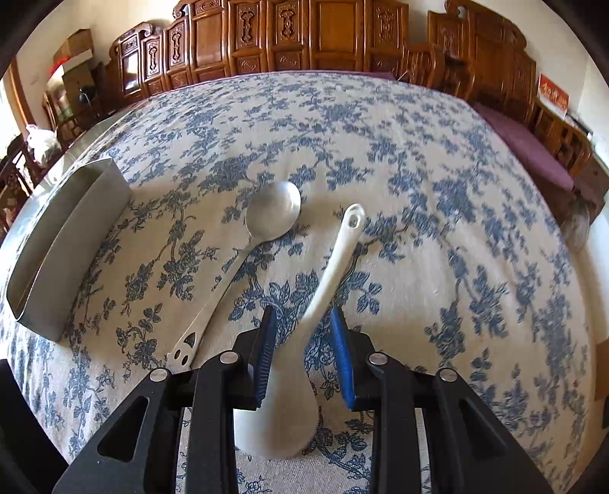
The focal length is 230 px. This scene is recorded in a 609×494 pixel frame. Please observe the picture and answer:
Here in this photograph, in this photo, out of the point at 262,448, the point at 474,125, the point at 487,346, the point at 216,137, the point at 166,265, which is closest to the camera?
the point at 262,448

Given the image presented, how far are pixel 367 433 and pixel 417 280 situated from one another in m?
0.10

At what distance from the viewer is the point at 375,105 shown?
12.60 inches

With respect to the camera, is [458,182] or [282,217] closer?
[282,217]

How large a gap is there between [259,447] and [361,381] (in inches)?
2.57

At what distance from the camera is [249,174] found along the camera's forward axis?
217 mm

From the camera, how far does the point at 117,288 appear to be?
0.15 m

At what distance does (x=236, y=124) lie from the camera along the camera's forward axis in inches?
11.46

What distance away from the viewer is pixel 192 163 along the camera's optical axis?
24.1 cm

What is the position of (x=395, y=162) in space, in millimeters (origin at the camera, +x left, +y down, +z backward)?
(-98, -101, -222)

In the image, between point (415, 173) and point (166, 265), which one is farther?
point (415, 173)

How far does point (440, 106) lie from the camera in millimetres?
348

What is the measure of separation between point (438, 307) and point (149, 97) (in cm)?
186.1

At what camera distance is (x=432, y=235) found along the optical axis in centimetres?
16.6

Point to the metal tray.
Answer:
(65, 236)

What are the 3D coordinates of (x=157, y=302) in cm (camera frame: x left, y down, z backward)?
(10.6, 3.4, -14.5)

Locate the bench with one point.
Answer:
[523, 146]

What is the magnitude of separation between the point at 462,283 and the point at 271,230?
0.15 meters

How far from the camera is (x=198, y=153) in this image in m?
0.25

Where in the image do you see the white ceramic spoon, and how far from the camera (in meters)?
[305, 342], 0.126 meters
